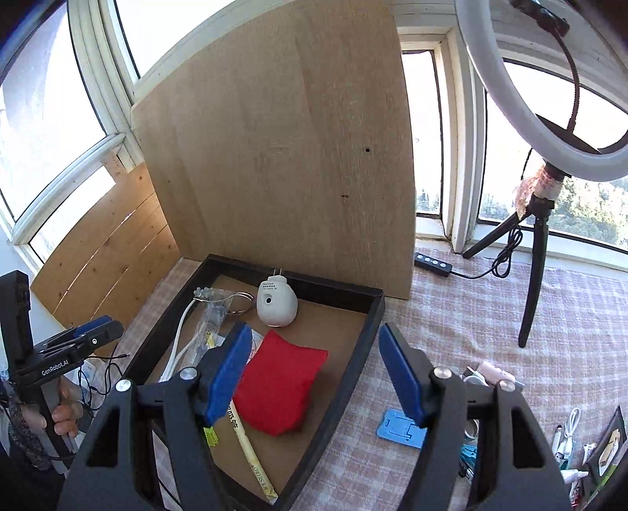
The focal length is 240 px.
Question: How far into the scene is the spot at (278, 348), counting from the camera in centimetres?
Answer: The camera is 28.6 cm from the spot at (278, 348).

Question: The spot at (262, 406) from the spot at (278, 348), distance in centimetres?
Answer: Close to 7.7 cm.

Question: Which is farther out, the spot at (272, 357) or the spot at (242, 170)?
Answer: the spot at (242, 170)

Question: Where along the depth axis is the spot at (207, 144), counting from the camera in centimetres?
Answer: The spot at (207, 144) sits about 32.6 cm away.

Question: How far back from the lens is the spot at (142, 136) in centimetres?
Answer: Its depth is about 38.8 cm.

Question: How far would I have to move to get from the spot at (142, 136) to the spot at (207, 144) in a straight line in centimetres?
Answer: Looks like 24.8 cm.

Question: In terms of distance from the camera, by what margin does the spot at (272, 150) exceed the spot at (262, 406) in centimetres?
Answer: By about 5.2 cm.

Question: how far apart the spot at (242, 170) and the spot at (272, 150)
[centimetres]
Answer: They're about 6.5 cm apart.

